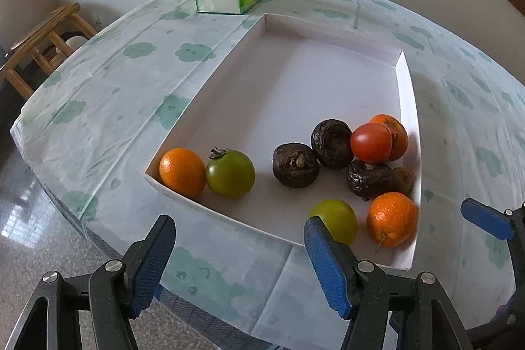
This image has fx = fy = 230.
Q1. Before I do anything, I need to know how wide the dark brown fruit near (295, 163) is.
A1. 3.5 cm

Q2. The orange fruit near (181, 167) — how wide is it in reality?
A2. 3.8 cm

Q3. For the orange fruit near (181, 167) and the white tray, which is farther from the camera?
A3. The white tray

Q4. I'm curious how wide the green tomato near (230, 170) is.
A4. 3.5 cm

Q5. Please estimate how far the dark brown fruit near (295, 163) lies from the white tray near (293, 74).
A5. 13.6 cm

